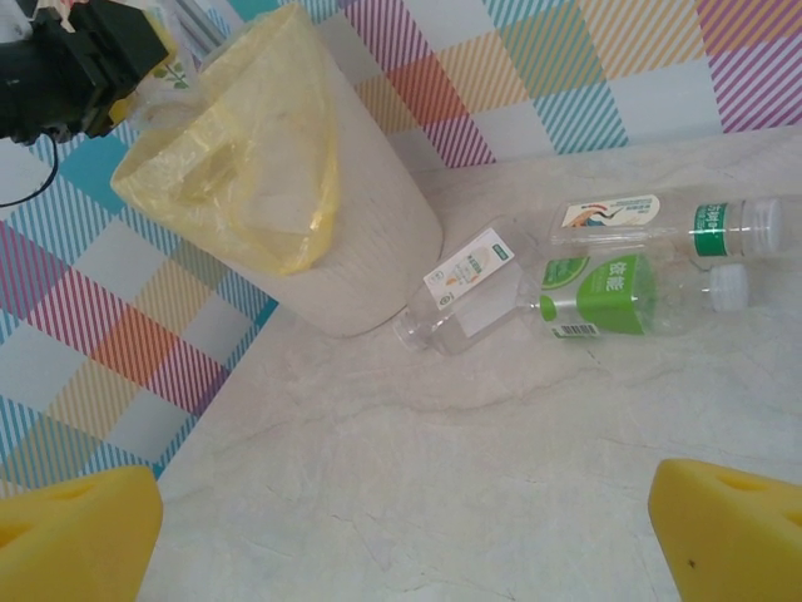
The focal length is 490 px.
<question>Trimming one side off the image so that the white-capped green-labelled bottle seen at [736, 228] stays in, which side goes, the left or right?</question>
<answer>Left.</answer>
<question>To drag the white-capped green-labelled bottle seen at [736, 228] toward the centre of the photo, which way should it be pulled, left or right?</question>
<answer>Left.</answer>
